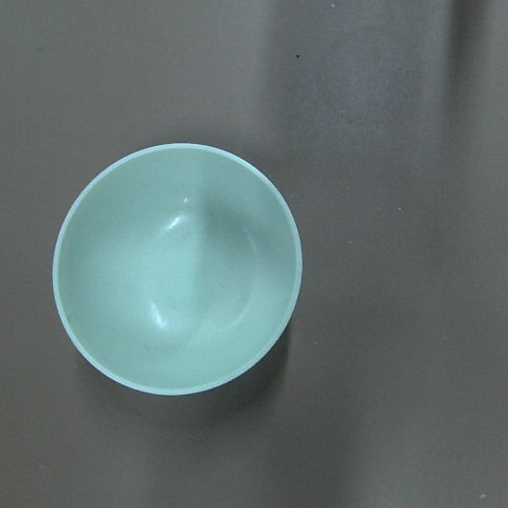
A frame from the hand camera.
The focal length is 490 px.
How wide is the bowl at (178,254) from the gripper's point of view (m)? About 0.133 metres across.
